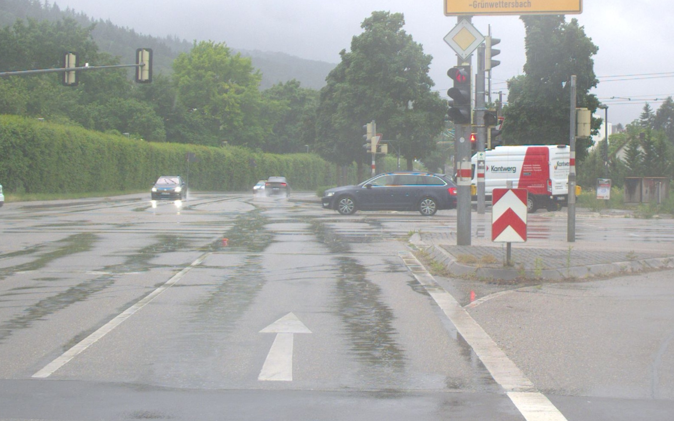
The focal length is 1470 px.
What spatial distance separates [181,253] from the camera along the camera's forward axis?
2491 centimetres

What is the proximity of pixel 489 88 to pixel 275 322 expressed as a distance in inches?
297

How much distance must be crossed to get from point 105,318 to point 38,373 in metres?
3.76

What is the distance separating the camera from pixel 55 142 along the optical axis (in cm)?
7544

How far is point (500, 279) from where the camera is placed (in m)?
20.1

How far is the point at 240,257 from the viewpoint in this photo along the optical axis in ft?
78.6

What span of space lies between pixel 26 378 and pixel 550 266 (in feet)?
36.7

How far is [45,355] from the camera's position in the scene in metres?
11.6

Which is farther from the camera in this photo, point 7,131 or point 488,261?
point 7,131

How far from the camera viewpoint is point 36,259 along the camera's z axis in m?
23.3

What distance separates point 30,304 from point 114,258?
7.68 metres

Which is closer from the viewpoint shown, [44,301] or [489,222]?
[44,301]

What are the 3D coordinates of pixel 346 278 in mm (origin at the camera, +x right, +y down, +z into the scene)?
(128, 946, 20413)

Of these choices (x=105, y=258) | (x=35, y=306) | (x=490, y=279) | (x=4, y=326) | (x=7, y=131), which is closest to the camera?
(x=4, y=326)

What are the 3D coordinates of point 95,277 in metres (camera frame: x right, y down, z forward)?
(-3.23, 0.88, 19.68)

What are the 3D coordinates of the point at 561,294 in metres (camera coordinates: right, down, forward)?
(2.79, 1.03, 18.23)

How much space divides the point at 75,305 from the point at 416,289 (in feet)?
15.4

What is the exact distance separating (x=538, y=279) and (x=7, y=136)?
53171 millimetres

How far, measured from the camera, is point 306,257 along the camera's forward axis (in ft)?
79.3

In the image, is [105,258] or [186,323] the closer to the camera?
[186,323]

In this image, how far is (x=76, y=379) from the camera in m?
10.5

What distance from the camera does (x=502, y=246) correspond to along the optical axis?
20.7 metres

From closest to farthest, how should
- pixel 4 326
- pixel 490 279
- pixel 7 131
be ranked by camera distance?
pixel 4 326 < pixel 490 279 < pixel 7 131
